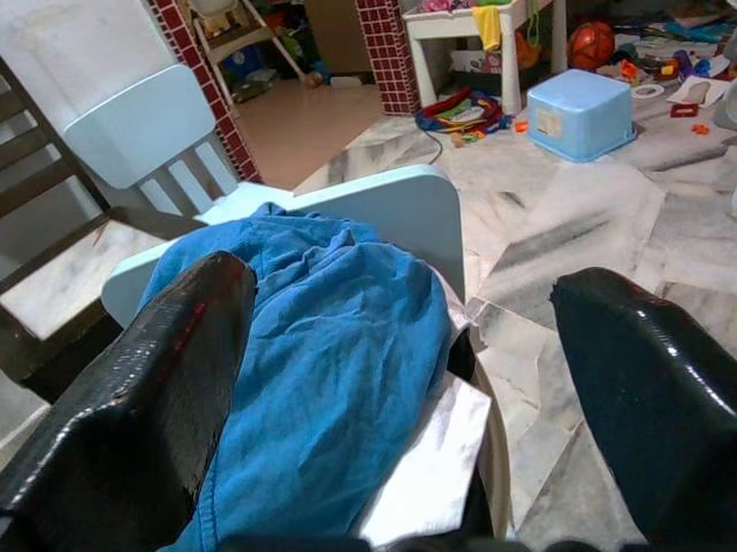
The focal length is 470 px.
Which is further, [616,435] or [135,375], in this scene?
[616,435]

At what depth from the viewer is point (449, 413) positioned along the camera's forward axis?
281mm

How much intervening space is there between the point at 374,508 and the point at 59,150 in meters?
1.146

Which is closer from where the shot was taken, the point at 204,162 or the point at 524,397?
the point at 524,397

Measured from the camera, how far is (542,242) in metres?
1.272

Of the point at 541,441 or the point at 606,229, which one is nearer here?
the point at 541,441

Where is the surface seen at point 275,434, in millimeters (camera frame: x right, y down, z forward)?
(-49, 87, 253)

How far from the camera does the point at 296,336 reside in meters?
0.284

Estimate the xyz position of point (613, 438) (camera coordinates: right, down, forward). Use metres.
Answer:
(0.043, 0.029, 0.083)

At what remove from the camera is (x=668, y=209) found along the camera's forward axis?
48.26 inches

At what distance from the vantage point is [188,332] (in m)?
0.069

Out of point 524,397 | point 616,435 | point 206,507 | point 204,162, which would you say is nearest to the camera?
point 616,435

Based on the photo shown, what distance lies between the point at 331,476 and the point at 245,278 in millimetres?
184

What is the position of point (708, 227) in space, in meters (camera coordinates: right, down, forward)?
(0.840, -0.115, 1.151)

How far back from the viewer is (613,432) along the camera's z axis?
0.082 meters

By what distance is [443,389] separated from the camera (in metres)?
0.292

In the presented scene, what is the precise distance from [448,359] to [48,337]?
30.63 inches

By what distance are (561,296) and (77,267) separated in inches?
42.71

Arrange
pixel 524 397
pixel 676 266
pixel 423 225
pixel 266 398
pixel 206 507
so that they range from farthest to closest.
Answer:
pixel 676 266 > pixel 524 397 > pixel 423 225 > pixel 266 398 > pixel 206 507

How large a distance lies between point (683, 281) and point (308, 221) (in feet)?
3.430

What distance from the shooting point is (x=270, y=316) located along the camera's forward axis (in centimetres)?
28.6

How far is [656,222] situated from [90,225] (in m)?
1.400

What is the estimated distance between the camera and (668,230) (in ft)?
3.876
